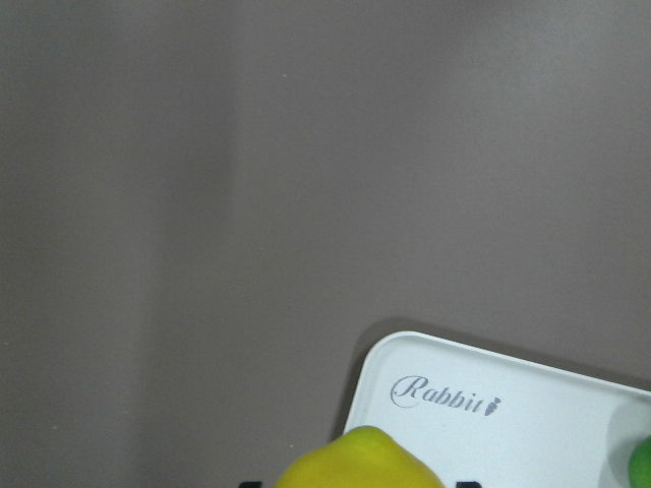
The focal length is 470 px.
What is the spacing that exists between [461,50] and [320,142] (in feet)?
0.421

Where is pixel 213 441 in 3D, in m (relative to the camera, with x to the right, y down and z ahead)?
(-0.088, 0.151, 0.367)

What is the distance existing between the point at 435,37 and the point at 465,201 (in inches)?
5.00

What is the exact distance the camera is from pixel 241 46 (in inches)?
13.81

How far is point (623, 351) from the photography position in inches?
15.01

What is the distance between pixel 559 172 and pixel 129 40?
0.341 m

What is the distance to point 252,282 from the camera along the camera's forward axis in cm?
36.2

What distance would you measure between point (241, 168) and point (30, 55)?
173 mm

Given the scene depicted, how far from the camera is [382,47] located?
0.356m

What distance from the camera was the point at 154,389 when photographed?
362 millimetres

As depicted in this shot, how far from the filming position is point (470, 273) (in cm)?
37.1

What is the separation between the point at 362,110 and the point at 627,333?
0.911ft

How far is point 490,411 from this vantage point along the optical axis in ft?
1.231

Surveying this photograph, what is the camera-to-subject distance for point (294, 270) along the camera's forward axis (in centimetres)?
36.3

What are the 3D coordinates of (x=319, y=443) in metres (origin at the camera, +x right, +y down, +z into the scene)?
(-0.005, 0.155, 0.371)

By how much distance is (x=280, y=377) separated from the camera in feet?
1.203

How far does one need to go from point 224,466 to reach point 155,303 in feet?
0.452

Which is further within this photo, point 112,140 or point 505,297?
point 505,297

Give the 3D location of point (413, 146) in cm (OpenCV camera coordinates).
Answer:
(6.7, -7.7, 36.2)
